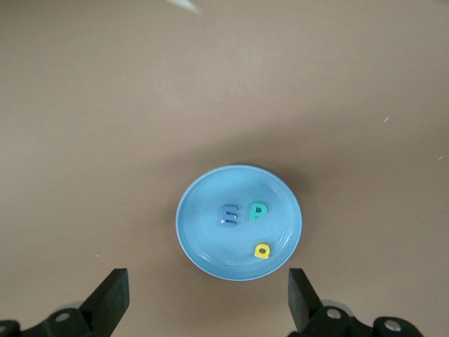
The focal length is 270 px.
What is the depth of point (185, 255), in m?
0.470
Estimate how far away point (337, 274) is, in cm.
47.3
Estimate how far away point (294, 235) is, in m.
0.434
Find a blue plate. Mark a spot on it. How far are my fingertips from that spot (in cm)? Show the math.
Where the fingertips would meet: pixel (209, 274), depth ≈ 16.4 cm
Blue plate: pixel (239, 221), depth ≈ 44.6 cm
Ahead = object depth − fingertip depth = 44.6 − 16.4 = 28.2 cm
Right of the fingertips ≈ 3.1 cm
Down from the fingertips ≈ 1.9 cm
Total distance = √(ahead² + right² + down²) = √(28.2² + 3.1² + 1.9²) = 28.4 cm
